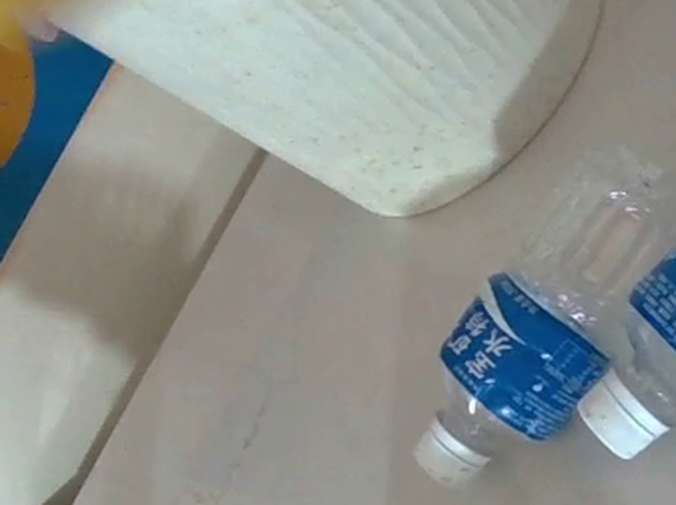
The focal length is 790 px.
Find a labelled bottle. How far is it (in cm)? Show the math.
Pixel: (522, 357)
Endpoints: (435, 479), (657, 172)
Size in the image = √((657 − 435)² + (479 − 172)²) = 379 px
Real size ≈ 15.9 cm
Distance = focal length × real size / size in the image = 790 × 15.9 / 379 = 33.1 cm
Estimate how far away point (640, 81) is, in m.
0.41
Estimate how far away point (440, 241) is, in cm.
47.4
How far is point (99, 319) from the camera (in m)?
0.71
